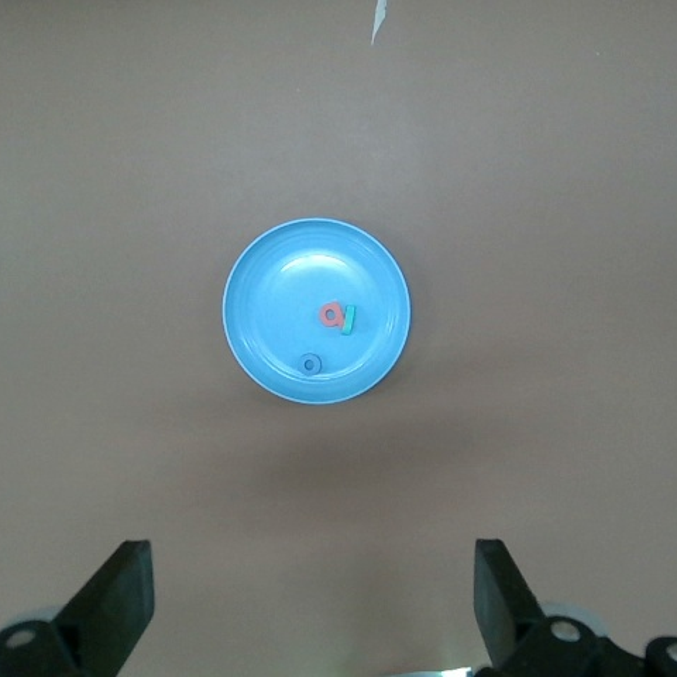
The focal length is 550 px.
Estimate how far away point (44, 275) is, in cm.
59.1
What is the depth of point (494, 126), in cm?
56.7
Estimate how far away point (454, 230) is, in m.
0.59
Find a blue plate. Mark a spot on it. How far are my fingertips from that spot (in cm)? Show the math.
Where the fingertips would meet: pixel (315, 551), depth ≈ 16.4 cm
Blue plate: pixel (315, 296), depth ≈ 59.3 cm
Forward = object depth - fingertip depth = 59.3 - 16.4 = 42.9 cm
Right of the fingertips ≈ -2.7 cm
Down from the fingertips ≈ -11.4 cm
Straight-line distance = sqrt(forward^2 + right^2 + down^2) = sqrt(42.9^2 + (-2.7)^2 + (-11.4)^2) = 44.5 cm
